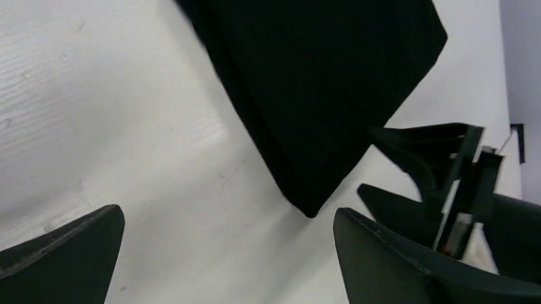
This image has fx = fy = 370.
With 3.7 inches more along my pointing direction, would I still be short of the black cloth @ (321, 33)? Yes
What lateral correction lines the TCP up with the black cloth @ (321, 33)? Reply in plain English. The horizontal offset in the image from the tool tip to the black cloth @ (321, 33) is 3 inches right.
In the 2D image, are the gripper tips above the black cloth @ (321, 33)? No.
